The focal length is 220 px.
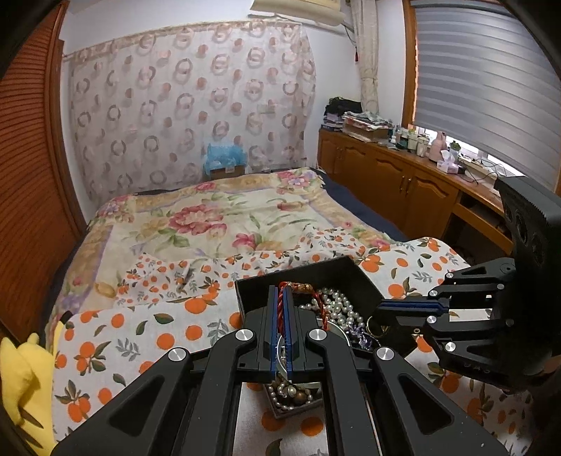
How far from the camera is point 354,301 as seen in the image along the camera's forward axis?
22.8 cm

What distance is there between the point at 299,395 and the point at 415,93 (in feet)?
7.035

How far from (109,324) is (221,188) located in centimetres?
107.6

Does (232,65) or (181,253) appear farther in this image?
(232,65)

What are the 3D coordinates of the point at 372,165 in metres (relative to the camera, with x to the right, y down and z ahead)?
(0.723, -0.575, 1.507)

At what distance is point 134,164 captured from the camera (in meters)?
1.496

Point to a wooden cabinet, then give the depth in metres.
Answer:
[396, 182], 1.337 metres

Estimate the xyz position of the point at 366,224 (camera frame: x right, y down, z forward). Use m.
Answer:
(0.391, -0.065, 0.929)

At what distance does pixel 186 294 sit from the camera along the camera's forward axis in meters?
0.556

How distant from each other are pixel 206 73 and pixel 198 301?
6.243 feet

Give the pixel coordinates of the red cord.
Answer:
[281,308]

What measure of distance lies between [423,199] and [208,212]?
4.200ft

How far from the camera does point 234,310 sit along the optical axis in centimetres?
23.3

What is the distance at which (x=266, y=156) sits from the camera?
1.945m

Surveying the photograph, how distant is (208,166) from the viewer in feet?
5.736

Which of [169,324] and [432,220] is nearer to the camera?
[169,324]

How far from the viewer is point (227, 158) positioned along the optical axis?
1.775m

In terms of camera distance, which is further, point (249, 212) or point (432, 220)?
point (432, 220)

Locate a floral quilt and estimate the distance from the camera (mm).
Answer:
(196, 217), 953 mm

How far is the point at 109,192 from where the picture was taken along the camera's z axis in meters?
1.496
